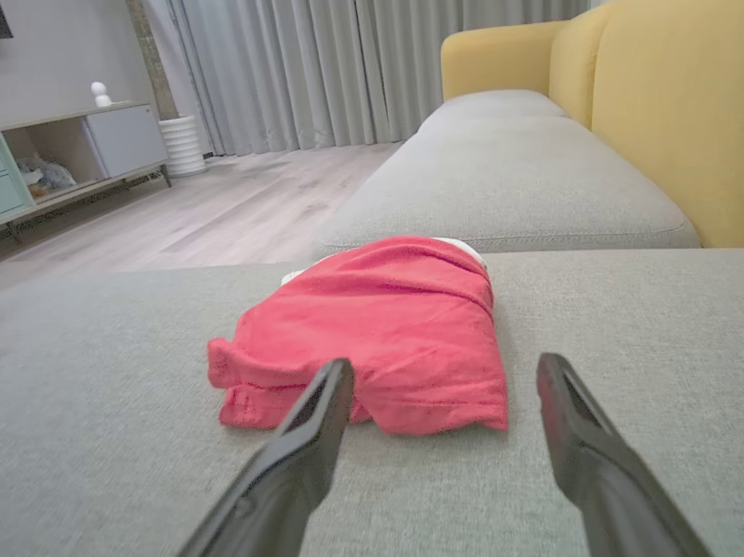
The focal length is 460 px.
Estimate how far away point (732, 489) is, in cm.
19.8
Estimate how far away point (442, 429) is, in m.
0.22
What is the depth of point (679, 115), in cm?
73.6
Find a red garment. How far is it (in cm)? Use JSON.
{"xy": [386, 308], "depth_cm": 26.5}
